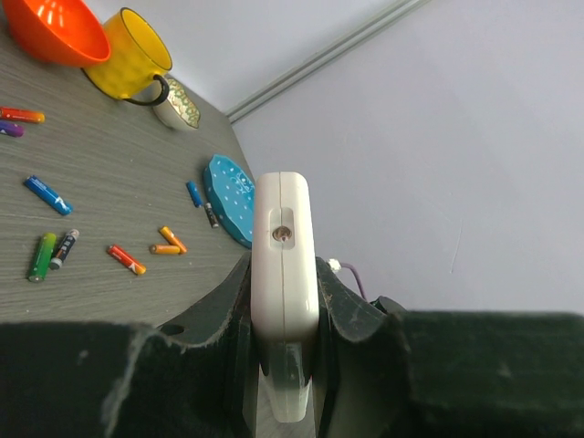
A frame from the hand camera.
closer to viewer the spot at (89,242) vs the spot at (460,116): The spot at (89,242)
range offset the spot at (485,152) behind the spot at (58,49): 14.8 inches
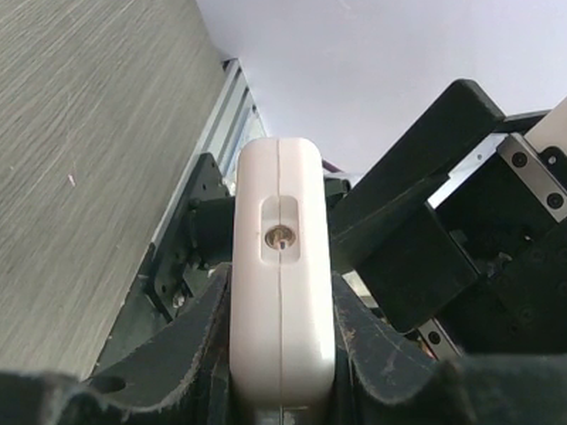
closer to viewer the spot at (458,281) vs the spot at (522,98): The spot at (458,281)
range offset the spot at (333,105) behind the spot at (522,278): 22.8 inches
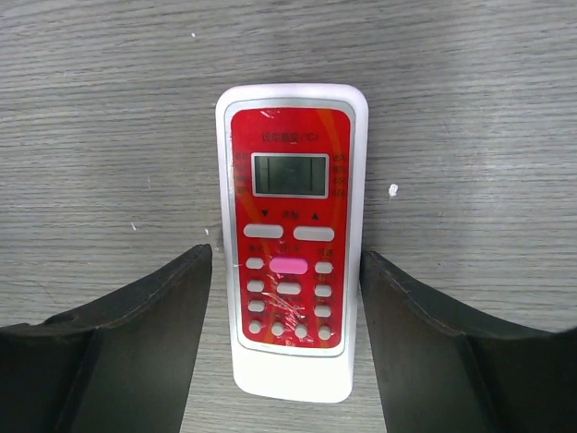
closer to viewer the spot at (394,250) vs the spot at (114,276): The spot at (394,250)
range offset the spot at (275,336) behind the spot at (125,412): 2.8 inches
